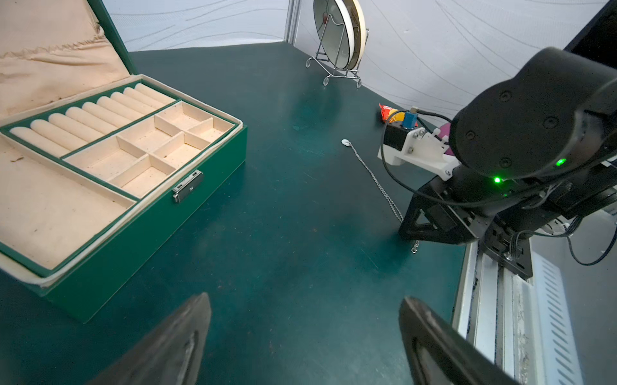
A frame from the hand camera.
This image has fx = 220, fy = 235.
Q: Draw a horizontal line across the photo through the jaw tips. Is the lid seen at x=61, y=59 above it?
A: yes
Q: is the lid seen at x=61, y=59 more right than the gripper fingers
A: no
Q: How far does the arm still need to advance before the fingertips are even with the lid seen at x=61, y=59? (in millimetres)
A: 208
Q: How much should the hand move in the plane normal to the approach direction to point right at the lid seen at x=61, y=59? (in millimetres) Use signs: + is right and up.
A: -269, 99
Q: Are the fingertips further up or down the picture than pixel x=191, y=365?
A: up
